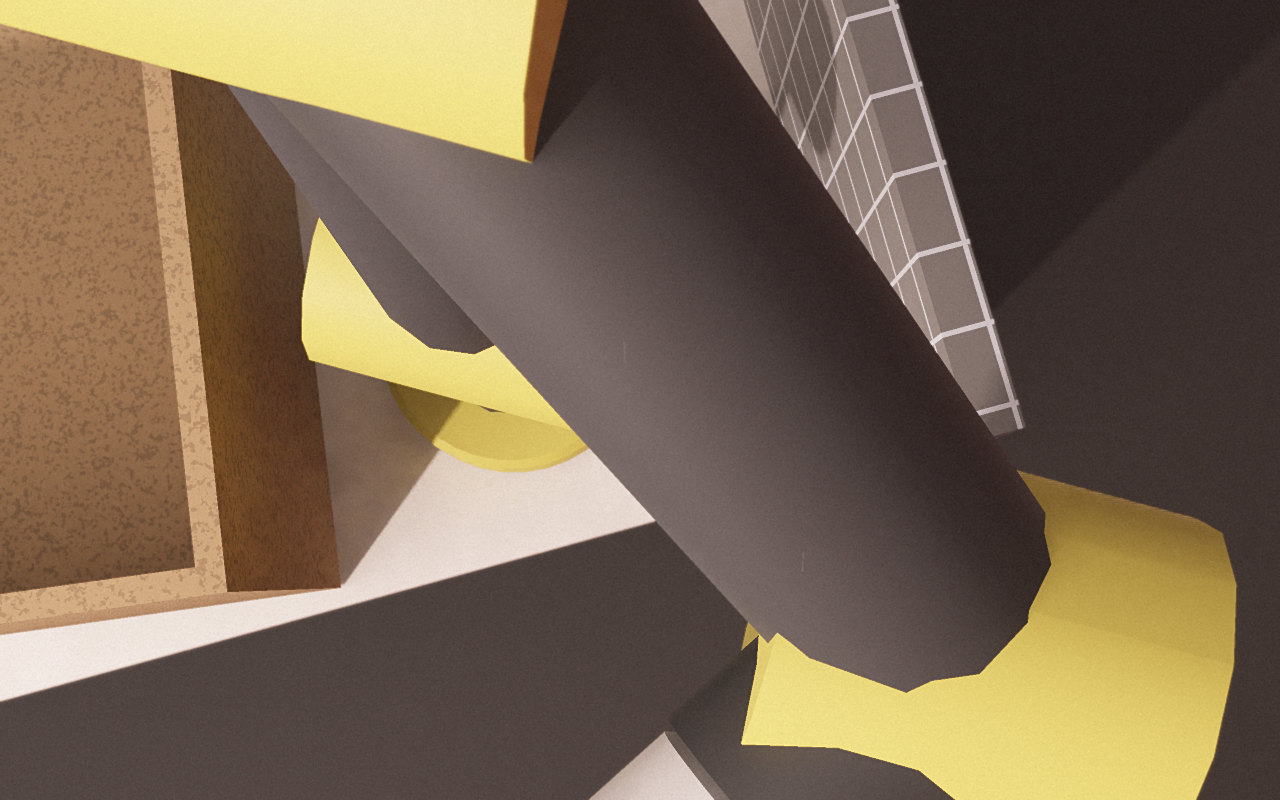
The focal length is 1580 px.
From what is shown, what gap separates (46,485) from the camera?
2.562 ft

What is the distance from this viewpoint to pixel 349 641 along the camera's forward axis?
1.602 m

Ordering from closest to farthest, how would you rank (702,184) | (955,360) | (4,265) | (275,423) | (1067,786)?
1. (702,184)
2. (1067,786)
3. (955,360)
4. (275,423)
5. (4,265)

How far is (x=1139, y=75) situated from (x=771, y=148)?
148.8 centimetres

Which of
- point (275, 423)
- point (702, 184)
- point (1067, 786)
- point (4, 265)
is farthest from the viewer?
point (4, 265)

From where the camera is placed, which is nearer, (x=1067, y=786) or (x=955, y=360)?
(x=1067, y=786)

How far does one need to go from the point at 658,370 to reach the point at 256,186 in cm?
45.0

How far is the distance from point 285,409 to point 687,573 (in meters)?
0.946

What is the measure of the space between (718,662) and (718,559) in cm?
127.8

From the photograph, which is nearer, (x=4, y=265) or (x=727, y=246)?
(x=727, y=246)

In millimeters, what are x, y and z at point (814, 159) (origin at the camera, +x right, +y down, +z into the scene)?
(81, -112, 738)

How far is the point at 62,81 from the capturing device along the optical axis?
80.4cm

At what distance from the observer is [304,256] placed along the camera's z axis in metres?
0.799

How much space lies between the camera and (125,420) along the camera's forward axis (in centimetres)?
78.5

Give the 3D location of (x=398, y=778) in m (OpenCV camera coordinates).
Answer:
(-0.242, 0.380, 1.587)

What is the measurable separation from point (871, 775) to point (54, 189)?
58.3 centimetres

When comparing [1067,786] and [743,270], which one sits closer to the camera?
[743,270]

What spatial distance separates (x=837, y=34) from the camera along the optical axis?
0.618 meters

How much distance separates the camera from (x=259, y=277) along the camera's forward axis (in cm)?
68.7

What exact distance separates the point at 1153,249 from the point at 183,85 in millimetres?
1269

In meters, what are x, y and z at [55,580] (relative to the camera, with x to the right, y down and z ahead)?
(-0.287, 0.089, 0.776)

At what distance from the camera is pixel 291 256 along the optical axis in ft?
2.517

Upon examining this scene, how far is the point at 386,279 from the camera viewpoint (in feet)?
1.505
